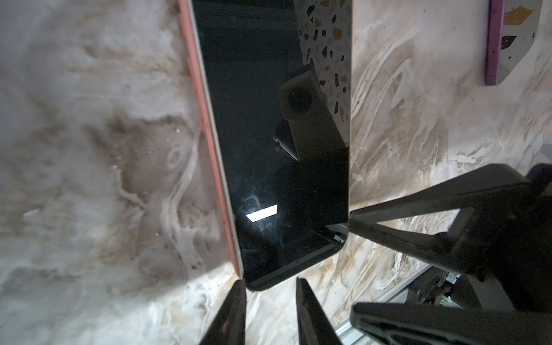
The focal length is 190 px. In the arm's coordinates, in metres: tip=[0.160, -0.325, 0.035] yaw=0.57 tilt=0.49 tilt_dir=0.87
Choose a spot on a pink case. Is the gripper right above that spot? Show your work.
Pink case: pixel (212, 141)
Spot straight below the gripper: (259, 275)
Gap right in the image ~ -0.016 m
Gap up in the image ~ 0.067 m
Image right, in the arm's axes = (cos(yaw), sin(yaw)) = (cos(0.57), sin(0.57)) = (0.842, 0.540)
Image up, in the arm's axes = (-sin(yaw), cos(yaw)) = (-0.540, 0.842)
Move = gap right * image right + gap up * image up = -0.016 * (0.842, 0.540) + 0.067 * (-0.540, 0.842) = (-0.050, 0.048) m
Target = tip + move = (0.160, -0.325) + (-0.050, 0.048) = (0.110, -0.277) m
Distance to move = sqrt((-0.050)**2 + 0.048**2) = 0.069 m
Lined up (within 0.02 m)? 0.069 >= 0.02, so no
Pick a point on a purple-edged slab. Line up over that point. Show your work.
Purple-edged slab: pixel (494, 45)
Spot straight below the gripper: (259, 275)
Gap right in the image ~ 0.221 m
Gap up in the image ~ 0.128 m
Image right, in the arm's axes = (cos(yaw), sin(yaw)) = (cos(0.57), sin(0.57)) = (0.842, 0.540)
Image up, in the arm's axes = (-sin(yaw), cos(yaw)) = (-0.540, 0.842)
Move = gap right * image right + gap up * image up = 0.221 * (0.842, 0.540) + 0.128 * (-0.540, 0.842) = (0.117, 0.227) m
Target = tip + move = (0.160, -0.325) + (0.117, 0.227) = (0.277, -0.098) m
Distance to move = sqrt(0.117**2 + 0.227**2) = 0.255 m
Lined up before the move (within 0.02 m)? 0.255 >= 0.02, so no
